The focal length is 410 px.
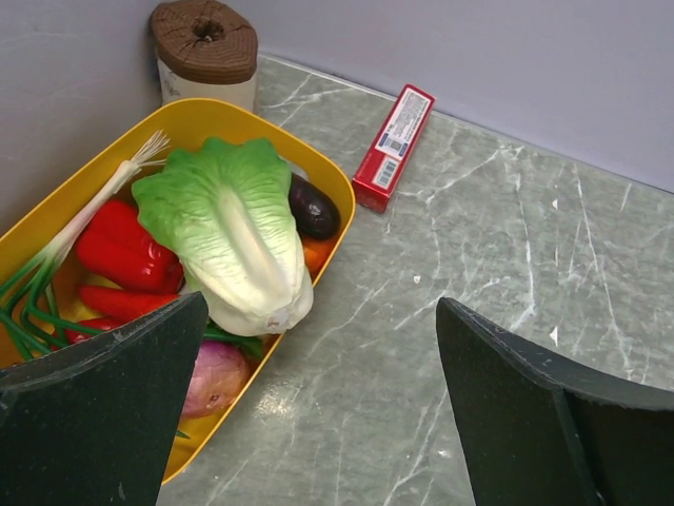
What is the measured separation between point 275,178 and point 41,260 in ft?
0.651

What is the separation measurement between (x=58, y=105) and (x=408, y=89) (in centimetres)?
40.5

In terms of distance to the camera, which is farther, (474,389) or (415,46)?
(415,46)

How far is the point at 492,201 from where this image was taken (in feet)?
1.823

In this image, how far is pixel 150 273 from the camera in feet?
1.094

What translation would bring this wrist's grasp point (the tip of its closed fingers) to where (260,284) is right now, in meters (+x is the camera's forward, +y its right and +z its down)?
(0.122, -0.043, 0.001)

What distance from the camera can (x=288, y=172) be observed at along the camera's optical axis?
34.4cm

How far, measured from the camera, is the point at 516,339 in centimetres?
10.0

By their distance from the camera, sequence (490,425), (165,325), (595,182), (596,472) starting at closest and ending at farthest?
(596,472)
(490,425)
(165,325)
(595,182)

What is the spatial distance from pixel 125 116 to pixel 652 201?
0.728 metres

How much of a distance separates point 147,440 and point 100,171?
1.012ft

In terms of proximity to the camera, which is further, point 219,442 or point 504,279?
point 504,279

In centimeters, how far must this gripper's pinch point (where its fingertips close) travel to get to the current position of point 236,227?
14.8

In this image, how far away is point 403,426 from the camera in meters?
0.408

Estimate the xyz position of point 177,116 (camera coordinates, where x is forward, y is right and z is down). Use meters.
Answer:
(0.387, -0.149, -0.131)

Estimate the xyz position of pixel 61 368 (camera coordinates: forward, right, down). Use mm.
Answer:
(80, -54, 22)

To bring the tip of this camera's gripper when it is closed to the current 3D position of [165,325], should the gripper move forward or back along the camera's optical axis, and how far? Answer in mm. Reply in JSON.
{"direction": "back", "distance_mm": 33}

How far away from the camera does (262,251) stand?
277 millimetres

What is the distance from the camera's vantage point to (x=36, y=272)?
0.328 metres

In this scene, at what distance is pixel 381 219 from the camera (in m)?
0.510

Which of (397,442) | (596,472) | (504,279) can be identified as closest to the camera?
(596,472)

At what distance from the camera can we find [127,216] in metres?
0.348

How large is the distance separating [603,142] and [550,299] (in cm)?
26.8

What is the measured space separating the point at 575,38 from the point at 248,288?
0.493 meters

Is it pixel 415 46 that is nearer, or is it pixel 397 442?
pixel 397 442

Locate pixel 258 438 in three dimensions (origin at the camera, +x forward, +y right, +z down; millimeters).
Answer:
(380, -71, 169)

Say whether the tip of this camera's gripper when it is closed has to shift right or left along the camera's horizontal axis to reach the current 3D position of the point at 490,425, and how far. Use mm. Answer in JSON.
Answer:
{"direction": "right", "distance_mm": 42}
